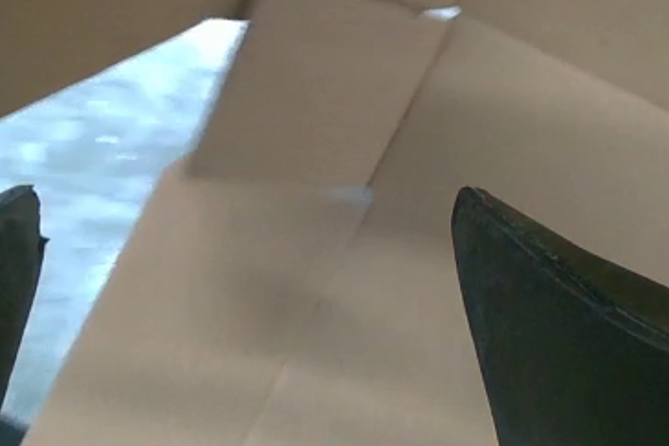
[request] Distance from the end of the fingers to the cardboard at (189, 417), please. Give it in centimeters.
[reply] Around 10.8 cm.
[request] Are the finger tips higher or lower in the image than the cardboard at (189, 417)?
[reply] Higher.
